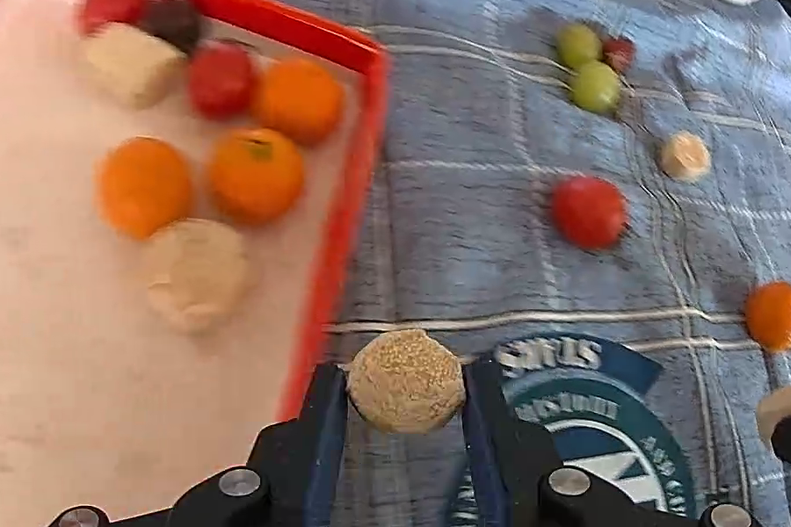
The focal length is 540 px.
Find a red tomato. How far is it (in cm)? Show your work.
Location: (587, 207)
Edges: (589, 176), (589, 249)
Size in the image = 249 - 176 = 73 px
Physical size ≈ 3.1 cm
Depth = focal length × physical size / size in the image = 540 × 3.1 / 73 = 22.9 cm
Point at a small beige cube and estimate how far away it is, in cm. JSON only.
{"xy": [133, 65], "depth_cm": 18.5}
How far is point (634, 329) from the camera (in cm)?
22.3
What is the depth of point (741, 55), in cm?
33.5
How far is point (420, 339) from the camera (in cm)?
11.4
